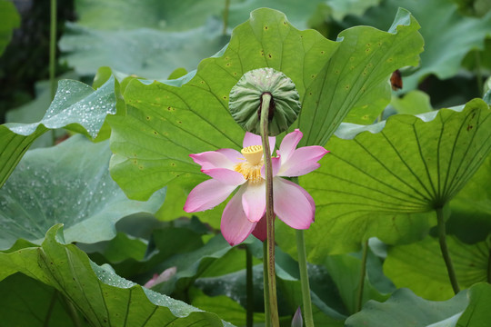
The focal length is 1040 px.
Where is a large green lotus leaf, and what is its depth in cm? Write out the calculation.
Pixel: (214, 80)
Opposite edges: (113, 156), (413, 20)
Size in pixels = sqrt((413 - 113)^2 + (156 - 20)^2) = 329 px
Physical size ≈ 53.0 cm
Depth = focal length * physical size / size in pixels = 1040 * 53.0 / 329 = 167.5 cm
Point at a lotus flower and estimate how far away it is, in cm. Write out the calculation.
Pixel: (255, 185)
Opposite edges: (185, 202), (318, 165)
Size in pixels = sqrt((318 - 185)^2 + (202 - 165)^2) = 138 px
Physical size ≈ 18.8 cm
Depth = focal length * physical size / size in pixels = 1040 * 18.8 / 138 = 141.7 cm
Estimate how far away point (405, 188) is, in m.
1.784
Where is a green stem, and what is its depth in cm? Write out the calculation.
Pixel: (445, 249)
Opposite edges: (437, 208), (455, 293)
Size in pixels = sqrt((455 - 437)^2 + (293 - 208)^2) = 87 px
Physical size ≈ 15.1 cm
Depth = focal length * physical size / size in pixels = 1040 * 15.1 / 87 = 180.5 cm
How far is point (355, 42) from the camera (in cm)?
163.0
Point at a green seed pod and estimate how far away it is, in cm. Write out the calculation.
Pixel: (254, 98)
Opposite edges: (229, 96), (301, 105)
Size in pixels = sqrt((301 - 229)^2 + (105 - 96)^2) = 73 px
Physical size ≈ 9.5 cm
Depth = focal length * physical size / size in pixels = 1040 * 9.5 / 73 = 135.3 cm
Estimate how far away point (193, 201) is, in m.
1.439
